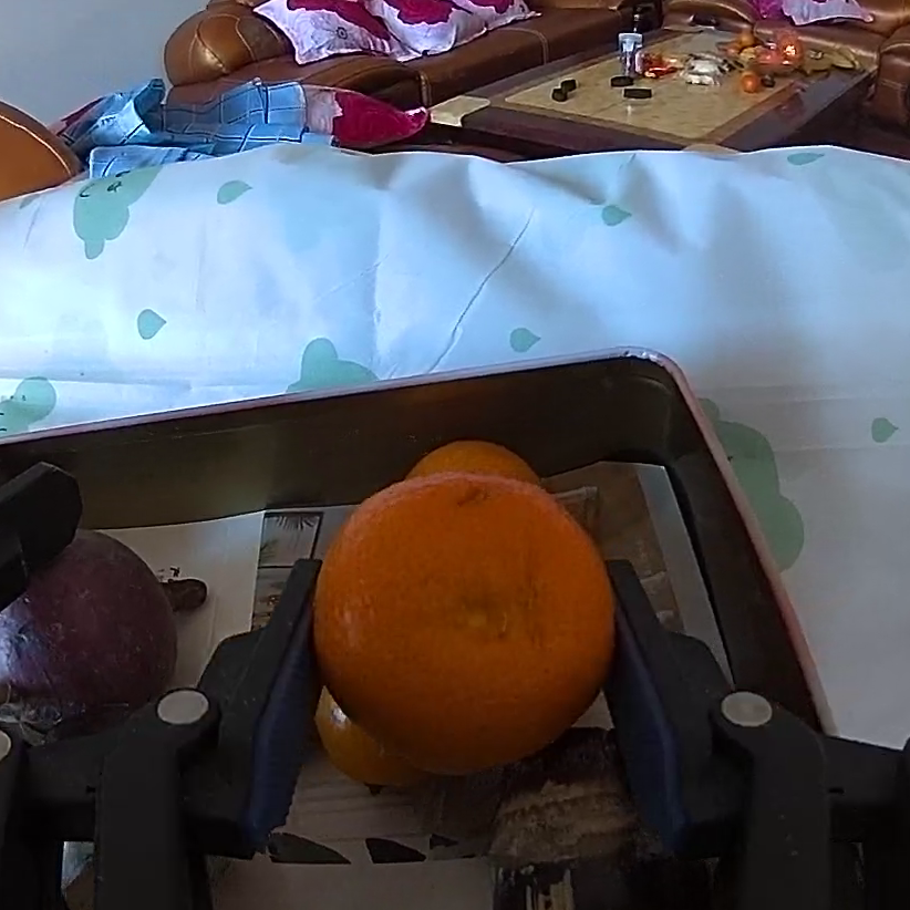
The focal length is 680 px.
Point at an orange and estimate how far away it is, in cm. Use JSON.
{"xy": [462, 606], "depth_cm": 8.8}
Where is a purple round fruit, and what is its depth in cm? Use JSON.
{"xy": [81, 651], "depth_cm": 11.4}
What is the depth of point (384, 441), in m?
0.174
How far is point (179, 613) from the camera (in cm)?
16.9
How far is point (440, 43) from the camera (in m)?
2.230
